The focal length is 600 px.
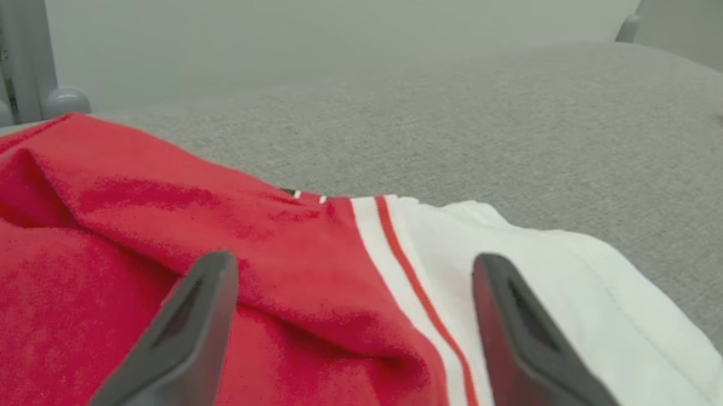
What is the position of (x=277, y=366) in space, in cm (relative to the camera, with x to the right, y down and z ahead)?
(-2.0, 4.0, 14.1)

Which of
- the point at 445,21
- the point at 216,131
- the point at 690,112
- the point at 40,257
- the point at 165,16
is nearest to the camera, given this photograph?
the point at 40,257

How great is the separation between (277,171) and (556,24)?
0.808 metres

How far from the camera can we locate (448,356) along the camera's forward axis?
0.512 ft

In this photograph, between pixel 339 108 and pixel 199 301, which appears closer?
pixel 199 301

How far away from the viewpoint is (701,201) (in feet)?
1.035

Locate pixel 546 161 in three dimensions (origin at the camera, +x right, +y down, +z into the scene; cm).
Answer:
(9.8, -2.2, 31.6)

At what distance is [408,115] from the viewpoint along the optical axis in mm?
334

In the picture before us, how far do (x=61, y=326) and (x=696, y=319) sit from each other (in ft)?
0.742

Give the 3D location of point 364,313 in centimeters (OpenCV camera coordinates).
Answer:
(0.1, 2.8, 14.7)

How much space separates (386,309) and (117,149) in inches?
3.81

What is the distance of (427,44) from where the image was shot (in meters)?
0.796

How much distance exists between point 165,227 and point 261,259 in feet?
0.090

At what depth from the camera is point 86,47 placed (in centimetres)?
53.6

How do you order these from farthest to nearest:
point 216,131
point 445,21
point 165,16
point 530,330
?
point 445,21
point 165,16
point 216,131
point 530,330

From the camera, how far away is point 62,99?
0.539 m

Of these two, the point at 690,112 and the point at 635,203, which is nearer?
the point at 635,203

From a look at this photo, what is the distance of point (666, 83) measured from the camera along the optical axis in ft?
1.498

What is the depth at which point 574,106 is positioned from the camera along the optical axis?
388mm

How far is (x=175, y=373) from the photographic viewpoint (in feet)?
0.248

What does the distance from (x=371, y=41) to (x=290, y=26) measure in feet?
0.404

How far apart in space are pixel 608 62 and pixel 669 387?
355 mm

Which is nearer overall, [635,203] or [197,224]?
[197,224]
